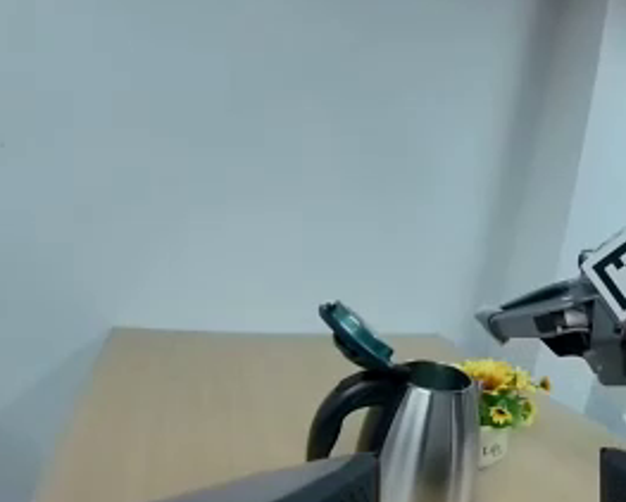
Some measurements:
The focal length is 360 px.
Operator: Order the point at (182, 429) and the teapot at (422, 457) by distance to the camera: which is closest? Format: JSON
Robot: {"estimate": "teapot at (422, 457)"}
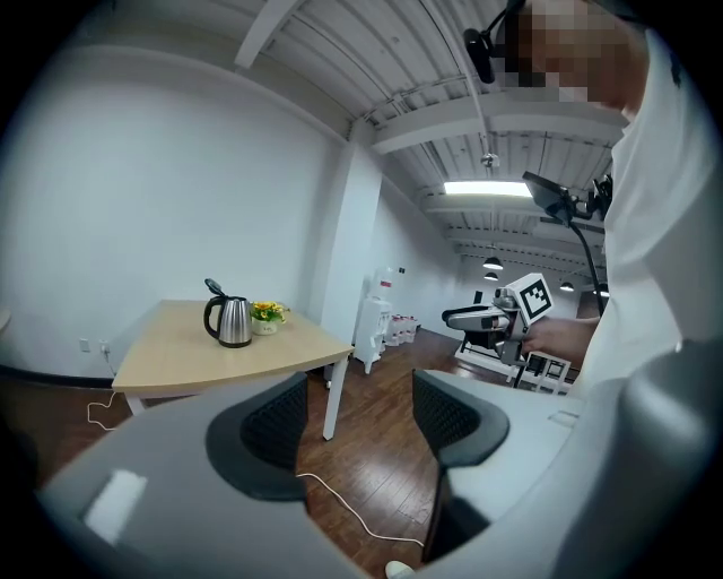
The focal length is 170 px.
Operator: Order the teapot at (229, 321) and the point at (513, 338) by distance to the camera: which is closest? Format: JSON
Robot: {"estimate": "point at (513, 338)"}
